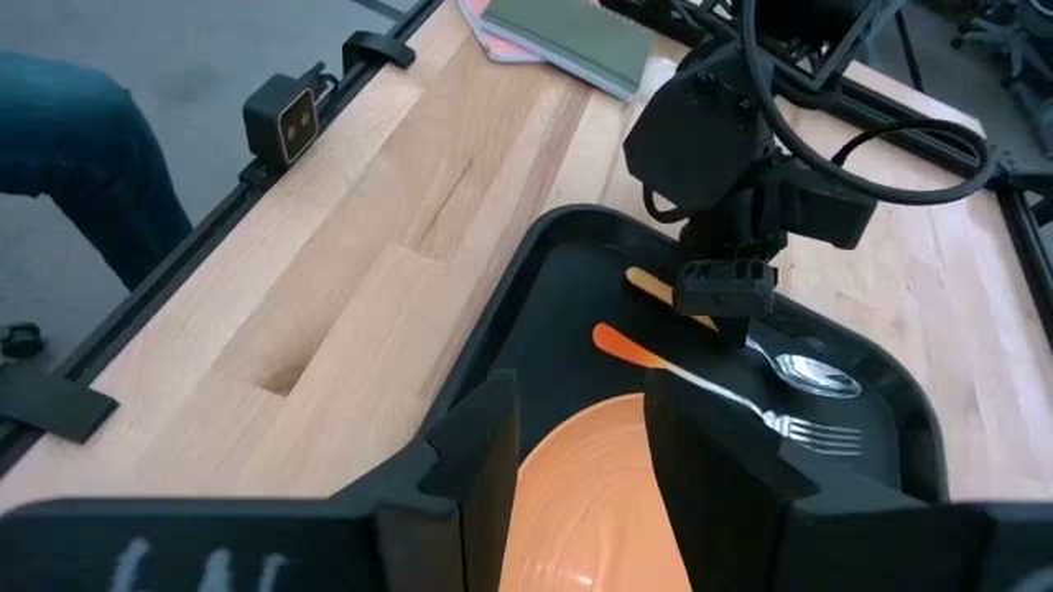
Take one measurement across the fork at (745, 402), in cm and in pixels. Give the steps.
Actual size ~ 21.8 cm
Edges: (593, 338), (861, 451)
Size in pixels = sqrt((861 - 593)**2 + (451 - 338)**2) = 291 px
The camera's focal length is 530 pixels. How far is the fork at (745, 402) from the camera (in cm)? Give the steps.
Depth = focal length * actual size / size in pixels = 530 * 21.8 / 291 = 39.7 cm
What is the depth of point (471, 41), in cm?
53.4
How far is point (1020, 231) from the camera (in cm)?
62.0
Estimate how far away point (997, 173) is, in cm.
65.9
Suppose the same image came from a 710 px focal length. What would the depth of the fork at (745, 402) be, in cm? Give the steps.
Depth = focal length * actual size / size in pixels = 710 * 21.8 / 291 = 53.2 cm
